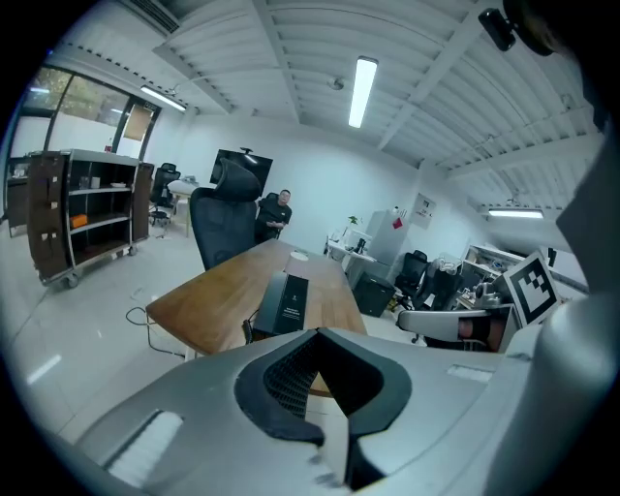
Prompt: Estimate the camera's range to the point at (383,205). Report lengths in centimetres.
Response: Depth: 243.2 centimetres.

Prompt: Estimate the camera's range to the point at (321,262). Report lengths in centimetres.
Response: Depth: 97.8 centimetres.

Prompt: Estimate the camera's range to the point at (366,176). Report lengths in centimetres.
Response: Depth: 237.1 centimetres.

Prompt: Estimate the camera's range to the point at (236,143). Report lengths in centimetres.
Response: Depth: 240.1 centimetres.

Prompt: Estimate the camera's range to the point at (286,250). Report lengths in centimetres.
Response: Depth: 96.6 centimetres.

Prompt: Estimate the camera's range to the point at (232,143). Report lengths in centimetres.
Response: Depth: 240.3 centimetres.

